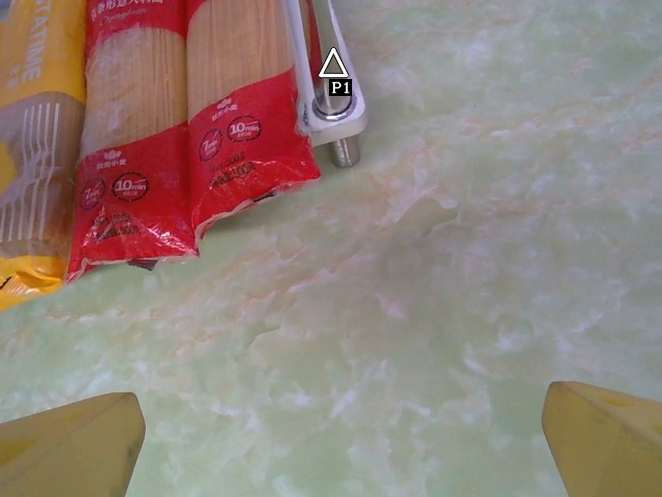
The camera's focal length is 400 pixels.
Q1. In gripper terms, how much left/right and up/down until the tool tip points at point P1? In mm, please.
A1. 2mm to the left, then 73mm up.

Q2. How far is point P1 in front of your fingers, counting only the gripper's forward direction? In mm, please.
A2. 192mm.

